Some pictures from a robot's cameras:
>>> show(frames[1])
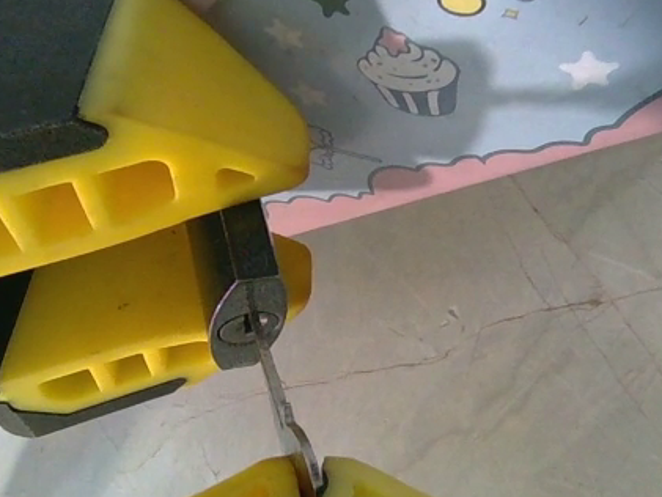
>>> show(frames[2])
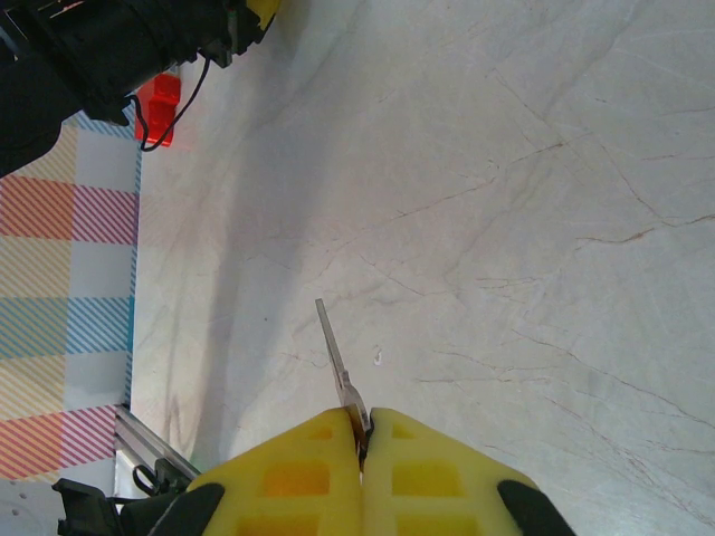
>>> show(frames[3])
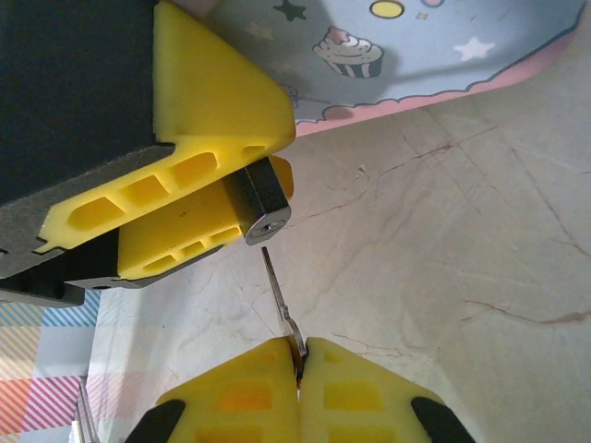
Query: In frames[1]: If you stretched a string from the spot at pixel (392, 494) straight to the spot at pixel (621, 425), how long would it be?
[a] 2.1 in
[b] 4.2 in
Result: [a] 2.1 in
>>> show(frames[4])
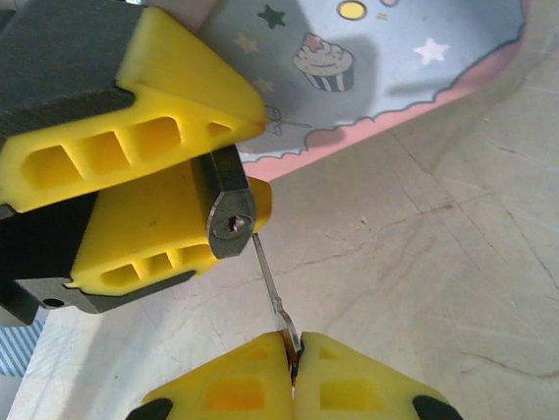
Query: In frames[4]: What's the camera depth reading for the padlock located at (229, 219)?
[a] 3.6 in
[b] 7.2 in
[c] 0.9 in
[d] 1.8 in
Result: [a] 3.6 in
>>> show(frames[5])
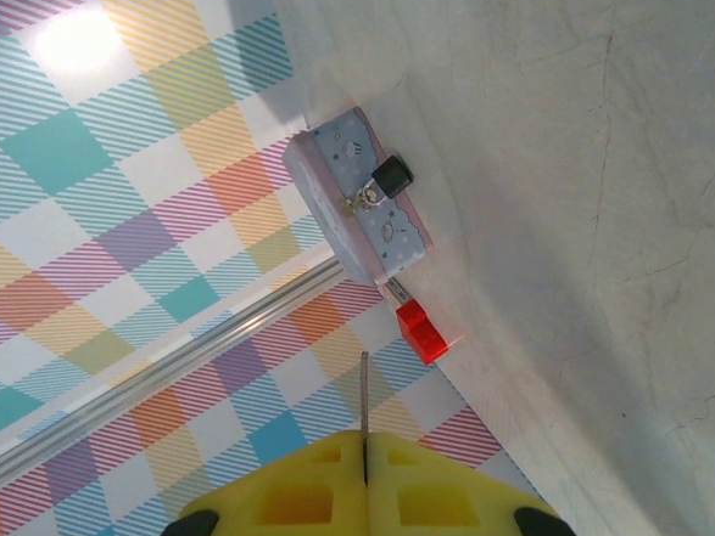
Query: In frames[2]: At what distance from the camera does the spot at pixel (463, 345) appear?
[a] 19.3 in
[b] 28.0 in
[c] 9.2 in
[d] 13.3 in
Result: [c] 9.2 in
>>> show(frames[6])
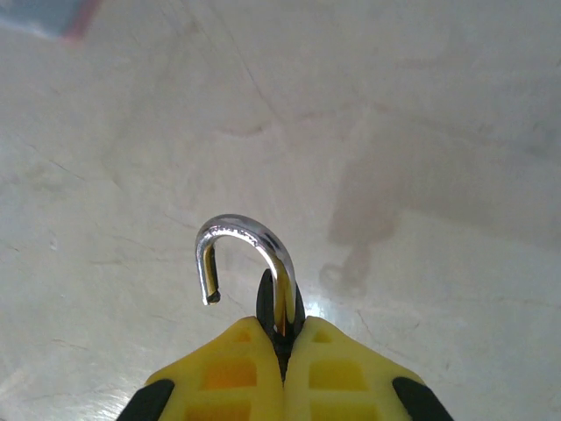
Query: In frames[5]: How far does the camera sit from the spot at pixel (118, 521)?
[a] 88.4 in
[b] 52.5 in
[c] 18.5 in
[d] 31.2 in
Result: [d] 31.2 in
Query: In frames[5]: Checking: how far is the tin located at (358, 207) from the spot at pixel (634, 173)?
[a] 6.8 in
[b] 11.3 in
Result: [b] 11.3 in
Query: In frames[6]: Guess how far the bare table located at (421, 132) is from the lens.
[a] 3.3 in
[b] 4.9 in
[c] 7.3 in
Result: [b] 4.9 in
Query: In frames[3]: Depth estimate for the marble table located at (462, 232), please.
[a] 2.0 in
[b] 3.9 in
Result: [b] 3.9 in
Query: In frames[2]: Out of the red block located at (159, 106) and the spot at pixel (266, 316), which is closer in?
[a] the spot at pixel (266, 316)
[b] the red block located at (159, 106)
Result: [a] the spot at pixel (266, 316)
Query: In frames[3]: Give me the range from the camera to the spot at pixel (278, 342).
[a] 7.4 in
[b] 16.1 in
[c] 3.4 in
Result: [c] 3.4 in
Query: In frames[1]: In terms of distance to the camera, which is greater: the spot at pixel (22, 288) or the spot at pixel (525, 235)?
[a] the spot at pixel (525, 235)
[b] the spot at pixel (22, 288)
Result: [a] the spot at pixel (525, 235)
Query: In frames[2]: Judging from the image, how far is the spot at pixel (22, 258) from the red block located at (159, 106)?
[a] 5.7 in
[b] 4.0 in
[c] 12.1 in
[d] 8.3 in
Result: [c] 12.1 in
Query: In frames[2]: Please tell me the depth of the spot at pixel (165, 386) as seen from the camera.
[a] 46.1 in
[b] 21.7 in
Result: [b] 21.7 in
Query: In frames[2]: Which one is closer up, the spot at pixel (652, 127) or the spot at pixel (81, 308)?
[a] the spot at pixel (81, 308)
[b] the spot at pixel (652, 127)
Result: [b] the spot at pixel (652, 127)
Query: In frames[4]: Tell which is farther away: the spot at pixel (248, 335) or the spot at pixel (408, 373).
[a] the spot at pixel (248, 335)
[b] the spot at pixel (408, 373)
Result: [a] the spot at pixel (248, 335)
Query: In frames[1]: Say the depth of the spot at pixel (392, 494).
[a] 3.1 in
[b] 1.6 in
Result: [a] 3.1 in
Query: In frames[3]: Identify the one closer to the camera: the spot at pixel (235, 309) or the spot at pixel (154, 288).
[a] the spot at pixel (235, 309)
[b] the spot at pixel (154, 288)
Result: [a] the spot at pixel (235, 309)
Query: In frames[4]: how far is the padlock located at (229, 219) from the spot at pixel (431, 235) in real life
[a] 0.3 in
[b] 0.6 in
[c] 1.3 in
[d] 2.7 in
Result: [d] 2.7 in
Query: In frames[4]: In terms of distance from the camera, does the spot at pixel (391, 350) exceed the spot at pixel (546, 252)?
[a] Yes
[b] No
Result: [a] Yes
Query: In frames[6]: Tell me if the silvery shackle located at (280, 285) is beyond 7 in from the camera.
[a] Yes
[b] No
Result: [b] No
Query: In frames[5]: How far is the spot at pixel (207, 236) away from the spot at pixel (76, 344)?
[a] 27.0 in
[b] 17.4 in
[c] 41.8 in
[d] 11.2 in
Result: [d] 11.2 in
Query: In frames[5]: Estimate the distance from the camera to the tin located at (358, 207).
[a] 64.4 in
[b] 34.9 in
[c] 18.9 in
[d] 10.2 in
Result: [c] 18.9 in
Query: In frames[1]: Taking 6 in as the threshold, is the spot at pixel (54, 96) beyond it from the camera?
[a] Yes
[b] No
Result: [b] No
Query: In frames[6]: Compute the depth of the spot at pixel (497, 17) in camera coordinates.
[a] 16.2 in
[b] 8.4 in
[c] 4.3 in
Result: [c] 4.3 in
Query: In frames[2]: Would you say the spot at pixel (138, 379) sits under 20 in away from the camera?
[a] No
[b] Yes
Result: [a] No
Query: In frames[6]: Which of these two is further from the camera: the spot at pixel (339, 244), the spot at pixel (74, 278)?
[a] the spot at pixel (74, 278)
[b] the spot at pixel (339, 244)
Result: [a] the spot at pixel (74, 278)
